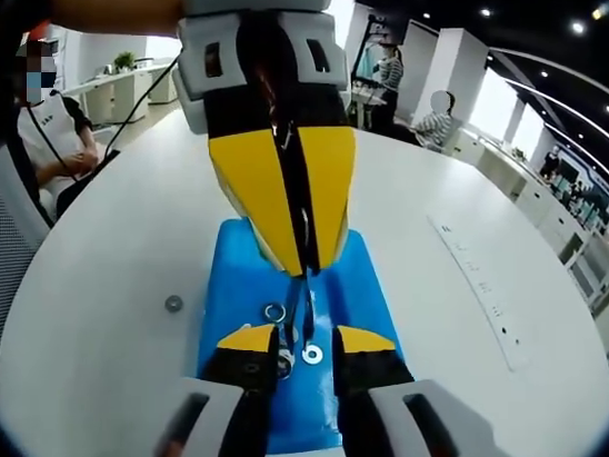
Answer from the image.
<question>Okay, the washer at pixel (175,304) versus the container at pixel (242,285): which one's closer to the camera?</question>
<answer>the washer</answer>
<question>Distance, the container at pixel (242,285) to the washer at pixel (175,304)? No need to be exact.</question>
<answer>approx. 65 millimetres</answer>
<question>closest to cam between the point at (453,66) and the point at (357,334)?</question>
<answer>the point at (357,334)</answer>
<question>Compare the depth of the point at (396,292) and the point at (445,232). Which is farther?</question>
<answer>the point at (445,232)</answer>
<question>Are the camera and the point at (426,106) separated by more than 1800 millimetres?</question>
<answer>yes</answer>
